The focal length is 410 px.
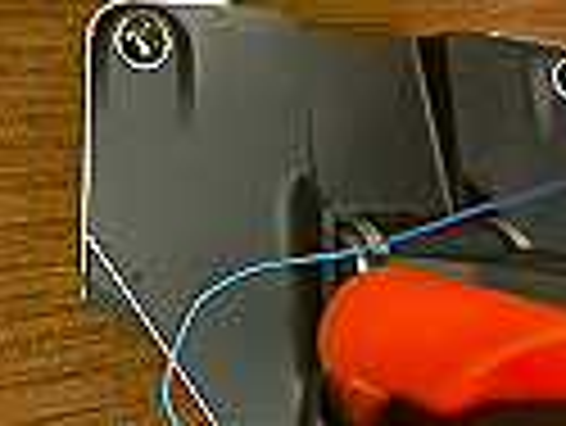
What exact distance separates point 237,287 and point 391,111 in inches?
11.78

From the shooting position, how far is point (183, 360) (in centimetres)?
37.5

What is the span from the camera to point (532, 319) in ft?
0.45

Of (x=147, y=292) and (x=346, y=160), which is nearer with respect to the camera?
(x=147, y=292)

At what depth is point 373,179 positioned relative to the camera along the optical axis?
0.50m

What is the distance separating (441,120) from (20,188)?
561mm

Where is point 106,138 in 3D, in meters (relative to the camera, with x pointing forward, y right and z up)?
(0.392, -0.172, 0.073)

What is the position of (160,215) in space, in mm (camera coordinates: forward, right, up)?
(393, -119, -2)

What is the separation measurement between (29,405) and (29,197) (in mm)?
322

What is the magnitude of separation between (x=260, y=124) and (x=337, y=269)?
17.3 centimetres

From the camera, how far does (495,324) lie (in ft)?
0.46

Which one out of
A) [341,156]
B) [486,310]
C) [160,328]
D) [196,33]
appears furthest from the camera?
[341,156]

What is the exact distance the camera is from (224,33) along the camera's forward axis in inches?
17.29

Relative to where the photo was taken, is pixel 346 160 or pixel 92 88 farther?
pixel 346 160

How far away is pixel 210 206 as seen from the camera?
16.00 inches

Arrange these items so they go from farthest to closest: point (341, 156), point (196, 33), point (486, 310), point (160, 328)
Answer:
point (341, 156) > point (196, 33) > point (160, 328) > point (486, 310)

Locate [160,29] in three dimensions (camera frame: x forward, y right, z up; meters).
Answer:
(0.404, -0.122, 0.183)

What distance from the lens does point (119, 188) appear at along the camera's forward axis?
0.39 meters

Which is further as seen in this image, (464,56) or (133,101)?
(464,56)

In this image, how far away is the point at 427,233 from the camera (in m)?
0.38

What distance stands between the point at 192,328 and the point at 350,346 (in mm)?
250

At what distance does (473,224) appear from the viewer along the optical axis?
15.61 inches

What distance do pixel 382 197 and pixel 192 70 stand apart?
25.8 centimetres
